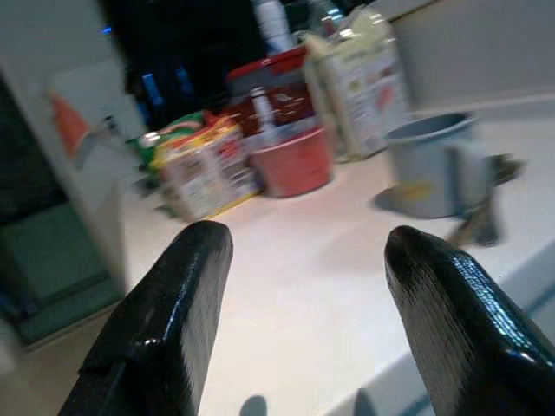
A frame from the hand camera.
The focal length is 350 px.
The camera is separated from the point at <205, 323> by 7.6 centimetres.
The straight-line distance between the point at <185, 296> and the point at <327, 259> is 26.1 centimetres.
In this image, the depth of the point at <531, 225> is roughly 27.0 centimetres.
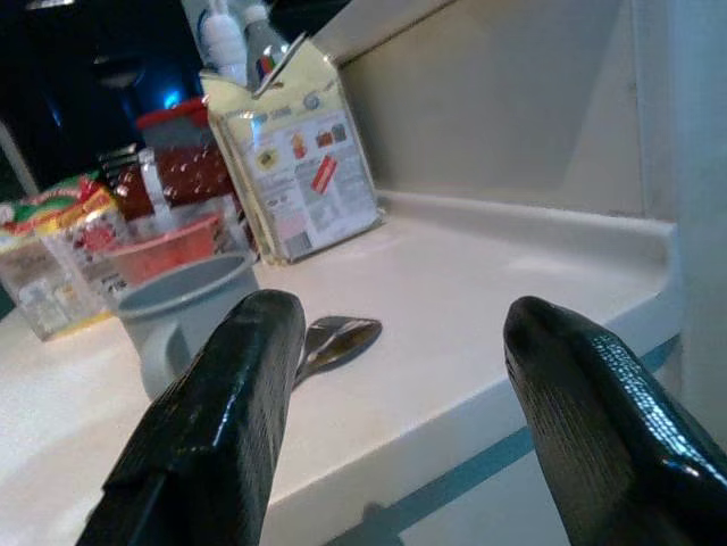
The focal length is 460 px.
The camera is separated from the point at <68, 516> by 22.8 centimetres.
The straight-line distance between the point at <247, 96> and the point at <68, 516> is 43.5 centimetres.
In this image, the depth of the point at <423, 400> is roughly 24.1 centimetres.
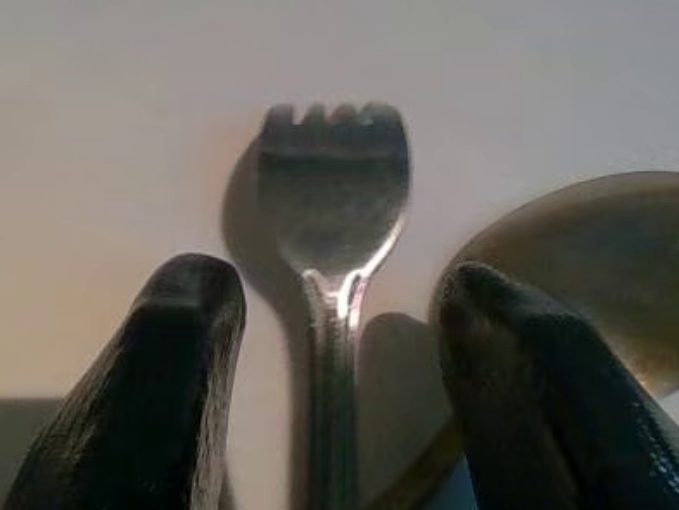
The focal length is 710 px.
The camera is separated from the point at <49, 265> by 13.3 centimetres.
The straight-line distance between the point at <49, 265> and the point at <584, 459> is 10.5 centimetres.
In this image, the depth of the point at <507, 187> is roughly 14.3 centimetres.
